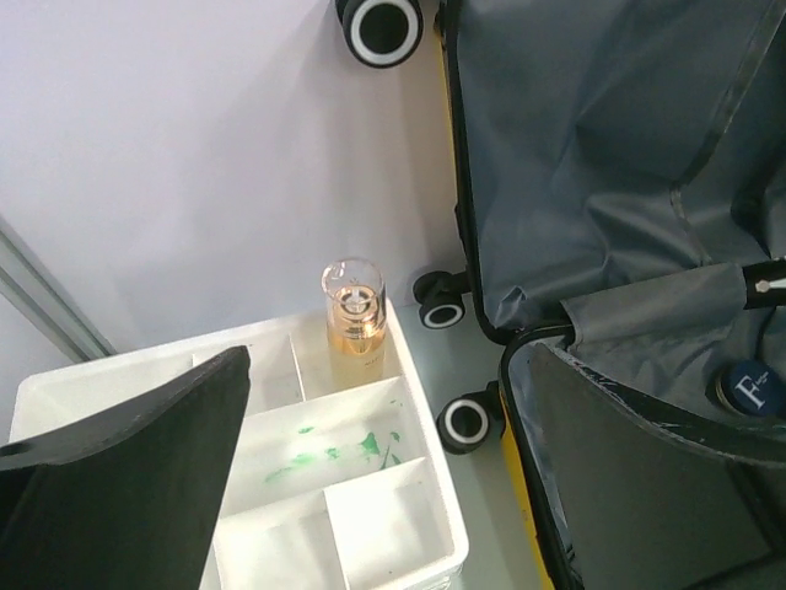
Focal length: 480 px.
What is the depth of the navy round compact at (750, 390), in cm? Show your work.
Real span ≈ 6.4 cm
Edge pixels: (750, 360), (750, 414)
Apparent span = 414 − 360 = 54 px
Distance from the camera = focal length × real span / apparent span = 480 × 6.4 / 54 = 56.9 cm
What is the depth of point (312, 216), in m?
0.492
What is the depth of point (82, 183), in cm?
40.4
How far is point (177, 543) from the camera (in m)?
0.102
